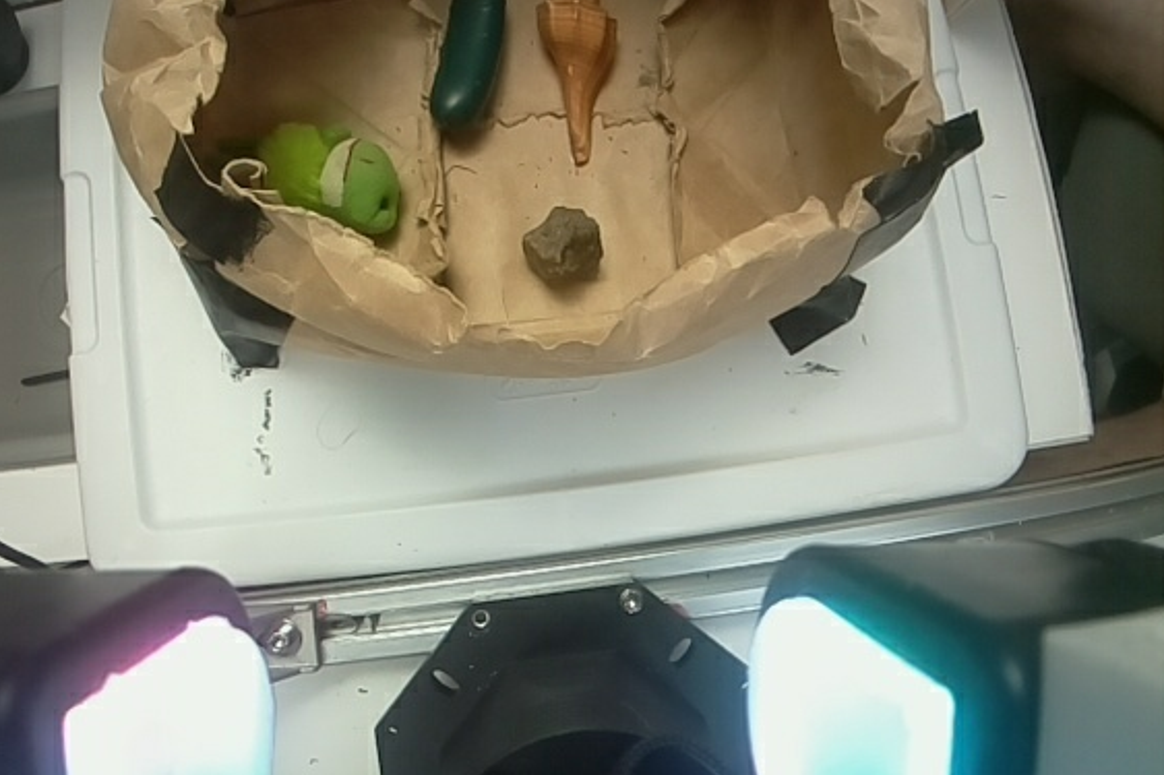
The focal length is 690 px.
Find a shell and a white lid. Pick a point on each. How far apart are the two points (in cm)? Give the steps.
Shell: pixel (575, 42), depth ≈ 28.5 cm
White lid: pixel (538, 447), depth ≈ 29.2 cm
Gap in the image plane ≈ 17.3 cm
Depth gap = 29.2 - 28.5 = 0.7 cm
Distance = sqrt(gap in the image plane^2 + depth gap^2) = sqrt(17.3^2 + 0.7^2) = 17.3 cm
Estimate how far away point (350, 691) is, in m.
0.291
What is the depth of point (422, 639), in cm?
28.6
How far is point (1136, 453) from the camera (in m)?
0.290
